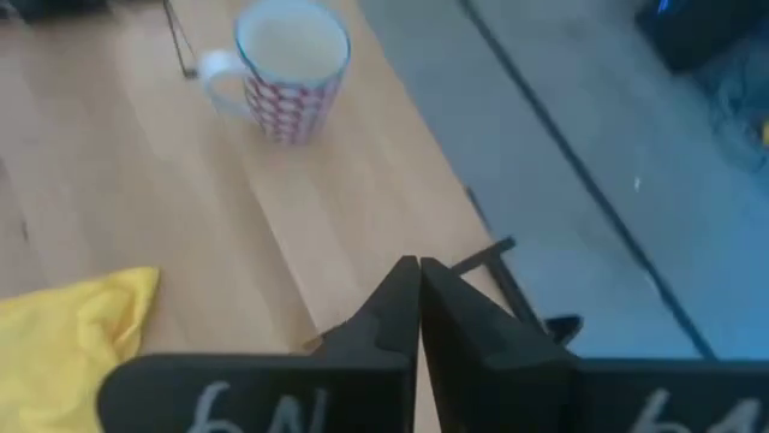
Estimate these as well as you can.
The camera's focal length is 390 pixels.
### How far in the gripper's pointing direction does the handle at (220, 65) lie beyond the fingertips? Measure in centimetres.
21 centimetres.

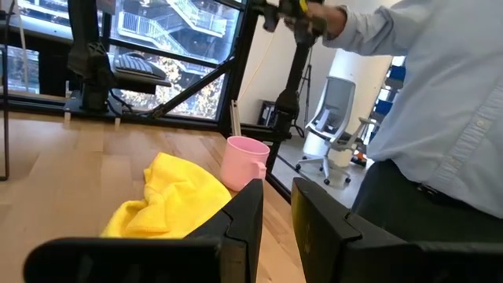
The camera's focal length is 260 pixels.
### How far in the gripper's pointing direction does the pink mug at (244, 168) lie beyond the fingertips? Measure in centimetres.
33 centimetres.

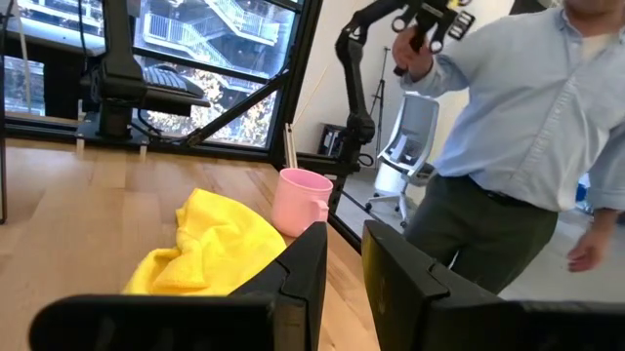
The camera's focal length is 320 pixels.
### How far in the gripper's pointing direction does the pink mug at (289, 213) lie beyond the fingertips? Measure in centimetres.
34 centimetres.

